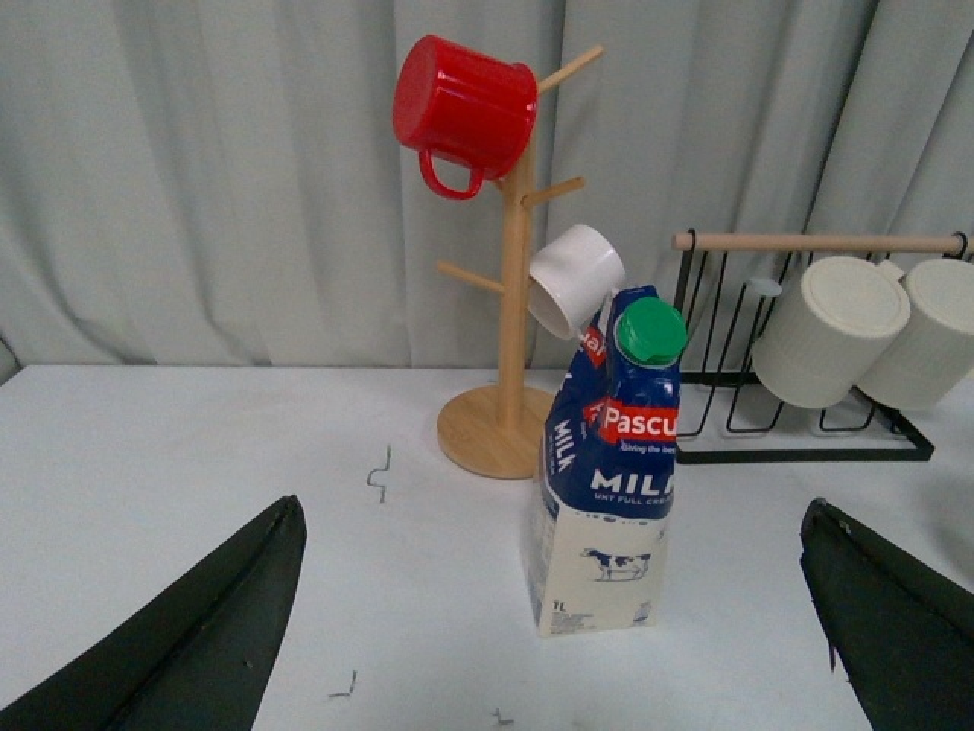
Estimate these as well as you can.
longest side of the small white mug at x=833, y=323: 12.4 centimetres
